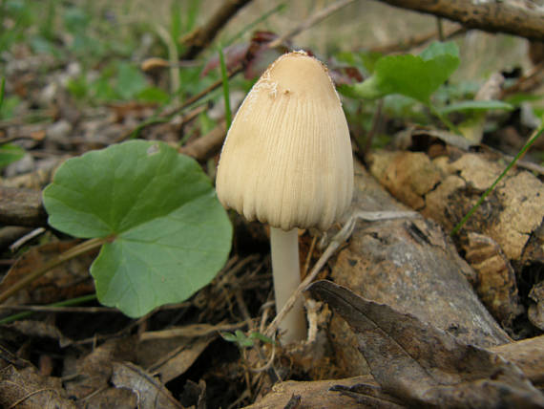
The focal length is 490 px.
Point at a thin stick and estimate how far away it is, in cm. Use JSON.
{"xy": [177, 109], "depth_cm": 18.2}
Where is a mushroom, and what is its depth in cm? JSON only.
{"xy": [287, 166], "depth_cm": 10.7}
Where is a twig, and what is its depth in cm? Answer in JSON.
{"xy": [331, 251], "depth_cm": 13.3}
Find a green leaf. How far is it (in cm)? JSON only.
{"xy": [142, 223], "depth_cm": 14.0}
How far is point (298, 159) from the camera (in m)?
0.108
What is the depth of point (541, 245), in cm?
12.9
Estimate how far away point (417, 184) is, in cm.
15.6
